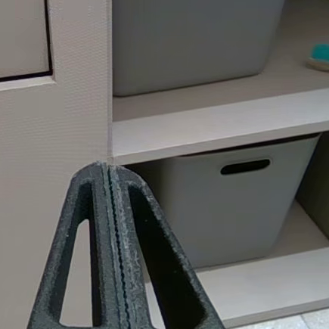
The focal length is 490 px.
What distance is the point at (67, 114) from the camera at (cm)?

49.6

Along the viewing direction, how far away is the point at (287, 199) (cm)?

88.4

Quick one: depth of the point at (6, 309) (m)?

0.648

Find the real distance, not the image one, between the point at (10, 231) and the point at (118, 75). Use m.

0.236

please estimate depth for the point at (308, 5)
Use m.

0.892

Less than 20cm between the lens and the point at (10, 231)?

No.

